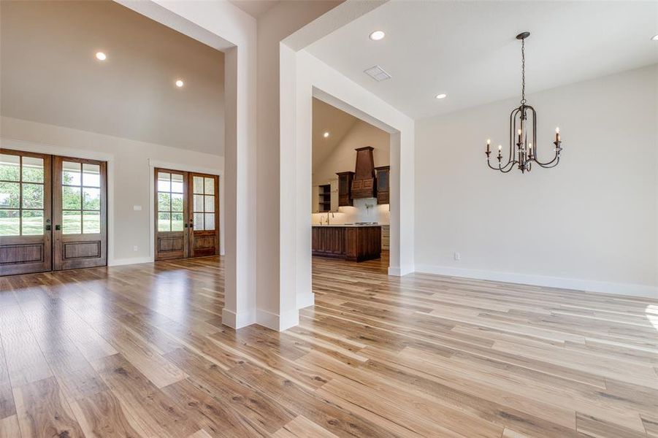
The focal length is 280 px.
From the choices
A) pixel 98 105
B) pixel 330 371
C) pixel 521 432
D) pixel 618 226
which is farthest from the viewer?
pixel 98 105

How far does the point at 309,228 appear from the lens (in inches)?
130

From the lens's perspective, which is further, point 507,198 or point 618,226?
point 507,198

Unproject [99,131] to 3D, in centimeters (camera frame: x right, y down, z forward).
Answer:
(-491, -187, 603)

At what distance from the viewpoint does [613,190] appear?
3.76 metres

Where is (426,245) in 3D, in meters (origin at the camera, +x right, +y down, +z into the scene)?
(1.84, 0.50, 5.33)

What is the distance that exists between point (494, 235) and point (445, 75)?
2.63 metres

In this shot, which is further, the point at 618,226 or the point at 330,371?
the point at 618,226

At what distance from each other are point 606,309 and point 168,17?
5020 millimetres

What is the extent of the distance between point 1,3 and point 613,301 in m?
8.50

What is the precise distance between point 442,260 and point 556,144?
8.59ft

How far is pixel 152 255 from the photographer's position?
686 centimetres

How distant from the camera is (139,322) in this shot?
2.71 m

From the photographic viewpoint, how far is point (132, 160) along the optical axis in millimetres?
6551

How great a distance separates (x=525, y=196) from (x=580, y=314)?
2043 millimetres

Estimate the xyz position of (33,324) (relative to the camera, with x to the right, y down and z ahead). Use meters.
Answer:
(-2.78, 0.99, 2.66)

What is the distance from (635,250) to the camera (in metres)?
3.63

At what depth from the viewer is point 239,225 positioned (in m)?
2.54

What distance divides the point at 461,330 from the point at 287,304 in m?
1.57

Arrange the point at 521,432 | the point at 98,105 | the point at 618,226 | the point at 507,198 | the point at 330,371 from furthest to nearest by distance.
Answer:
1. the point at 98,105
2. the point at 507,198
3. the point at 618,226
4. the point at 330,371
5. the point at 521,432

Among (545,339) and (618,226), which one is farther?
(618,226)

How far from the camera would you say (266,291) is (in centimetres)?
259

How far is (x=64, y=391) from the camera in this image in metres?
1.61
